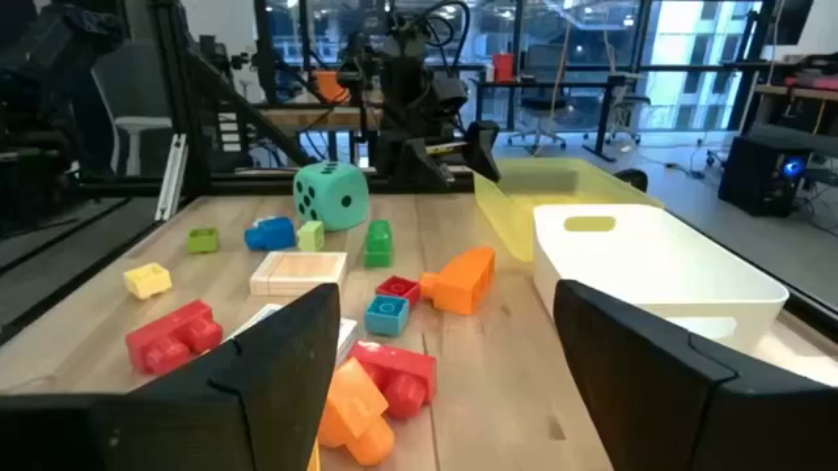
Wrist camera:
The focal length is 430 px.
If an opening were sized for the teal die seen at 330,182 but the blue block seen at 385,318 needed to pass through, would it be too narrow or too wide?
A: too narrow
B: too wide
B: too wide
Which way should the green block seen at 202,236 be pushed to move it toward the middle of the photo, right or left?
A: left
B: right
B: right
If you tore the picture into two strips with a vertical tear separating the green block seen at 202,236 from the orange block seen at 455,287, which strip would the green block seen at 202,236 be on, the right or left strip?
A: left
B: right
A: left
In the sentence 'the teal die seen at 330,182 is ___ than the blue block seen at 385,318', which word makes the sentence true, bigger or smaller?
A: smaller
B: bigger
B: bigger
